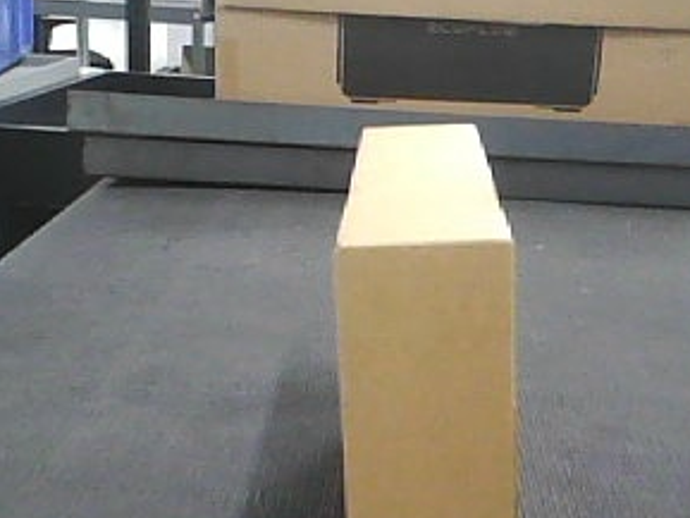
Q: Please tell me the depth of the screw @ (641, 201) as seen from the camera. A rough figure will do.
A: No screw visible
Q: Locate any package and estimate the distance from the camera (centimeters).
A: (426, 356), 34 centimetres
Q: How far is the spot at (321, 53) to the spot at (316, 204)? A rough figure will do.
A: 14 centimetres
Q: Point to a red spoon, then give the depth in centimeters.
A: Not visible
